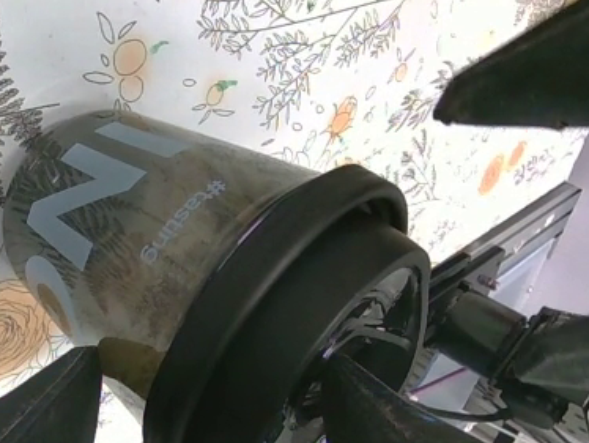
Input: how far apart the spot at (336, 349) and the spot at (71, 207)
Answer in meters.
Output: 0.074 m
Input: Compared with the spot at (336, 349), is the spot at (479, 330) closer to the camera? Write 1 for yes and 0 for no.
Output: 0
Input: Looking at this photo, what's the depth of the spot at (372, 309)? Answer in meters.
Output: 0.144 m
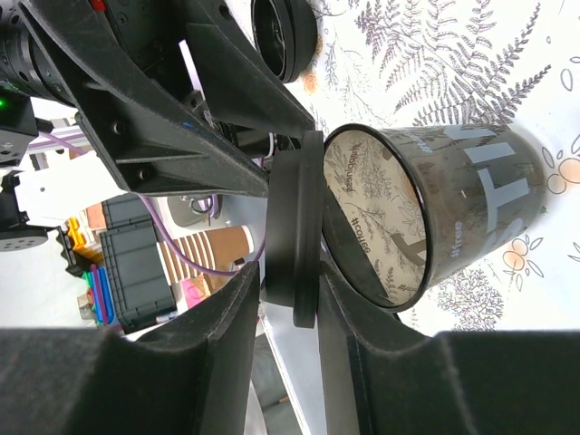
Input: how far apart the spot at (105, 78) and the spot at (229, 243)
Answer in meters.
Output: 0.602 m
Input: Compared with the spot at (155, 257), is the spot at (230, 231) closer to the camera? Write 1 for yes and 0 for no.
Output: 1
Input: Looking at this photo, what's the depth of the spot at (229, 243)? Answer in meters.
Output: 0.735 m
